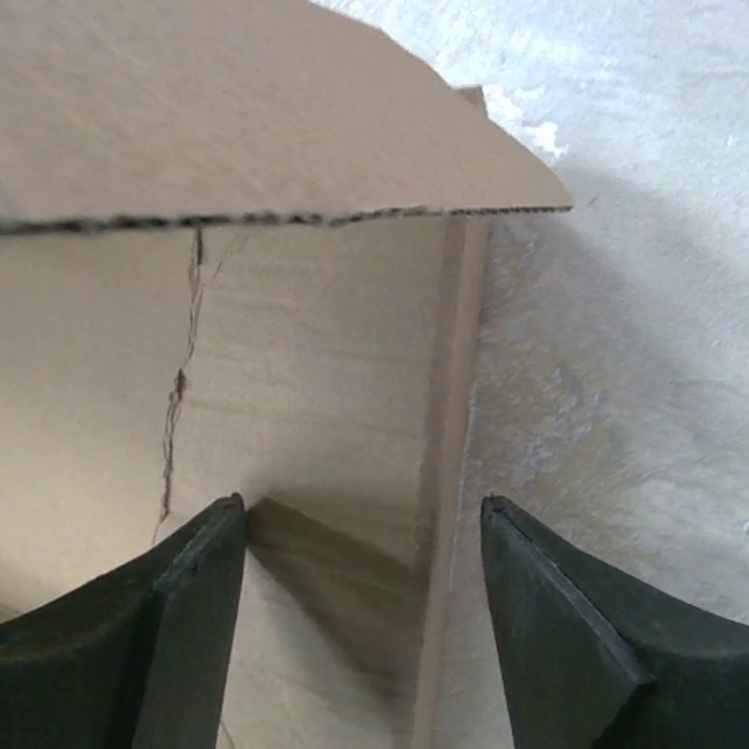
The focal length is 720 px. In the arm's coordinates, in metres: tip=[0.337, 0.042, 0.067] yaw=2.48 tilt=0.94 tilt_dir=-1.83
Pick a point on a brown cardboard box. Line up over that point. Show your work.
Brown cardboard box: pixel (28, 387)
Where the gripper would land: (437, 470)
Gap right in the picture ≈ -0.172 m
Gap up in the picture ≈ 0.021 m
Picture right, in the arm's axes = (cos(yaw), sin(yaw)) = (cos(2.48), sin(2.48)) = (-0.789, 0.614)
Picture up, in the arm's axes = (-sin(yaw), cos(yaw)) = (-0.614, -0.789)
Move = gap right × picture right + gap up × picture up = -0.172 × (-0.789, 0.614) + 0.021 × (-0.614, -0.789) = (0.123, -0.122) m
Target = tip + move = (0.337, 0.042) + (0.123, -0.122) = (0.460, -0.080) m
Distance to move = √(0.123² + (-0.122)²) = 0.173 m
Lined up to begin with (within 0.02 m)? 0.173 ≥ 0.02, so no
